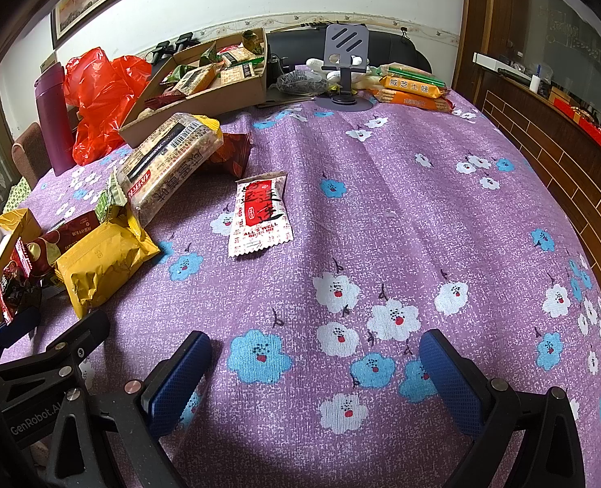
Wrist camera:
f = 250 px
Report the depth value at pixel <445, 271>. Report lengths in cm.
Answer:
12.1cm
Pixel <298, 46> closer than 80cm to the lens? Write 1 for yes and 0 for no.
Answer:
0
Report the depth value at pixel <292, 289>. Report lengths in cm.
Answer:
11.2cm
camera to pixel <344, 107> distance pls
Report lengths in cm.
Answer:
29.8cm
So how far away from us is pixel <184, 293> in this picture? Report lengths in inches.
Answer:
5.1in
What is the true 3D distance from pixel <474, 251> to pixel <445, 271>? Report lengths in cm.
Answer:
3.0cm
